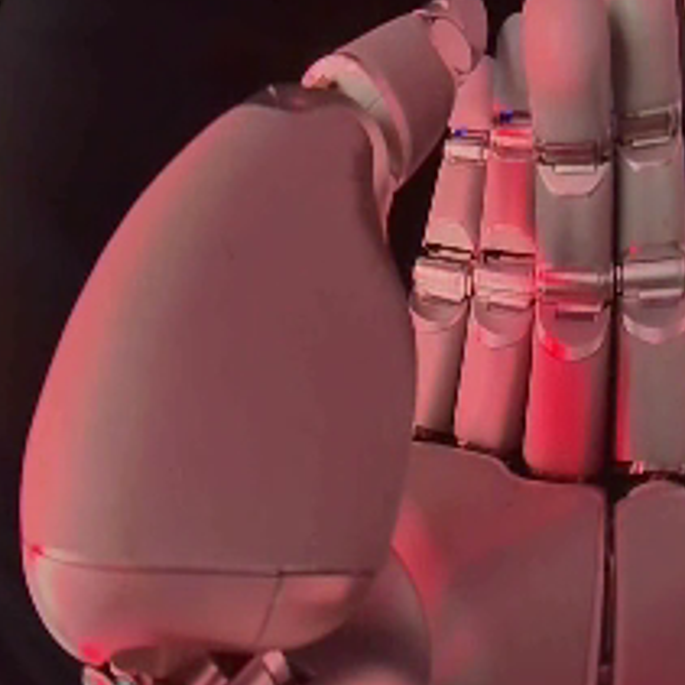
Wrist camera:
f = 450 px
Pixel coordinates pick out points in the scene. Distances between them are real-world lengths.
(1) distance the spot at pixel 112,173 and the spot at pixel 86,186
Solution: Best guess: 7.4 centimetres.
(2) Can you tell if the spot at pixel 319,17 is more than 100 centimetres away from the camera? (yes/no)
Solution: no
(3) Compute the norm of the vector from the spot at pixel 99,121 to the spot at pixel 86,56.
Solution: The distance is about 17.4 centimetres.
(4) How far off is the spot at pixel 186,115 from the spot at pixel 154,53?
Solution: roughly 16.5 centimetres
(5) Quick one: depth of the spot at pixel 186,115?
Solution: That's 68.2 centimetres.
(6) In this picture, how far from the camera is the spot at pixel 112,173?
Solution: The spot at pixel 112,173 sits about 72.6 centimetres away.
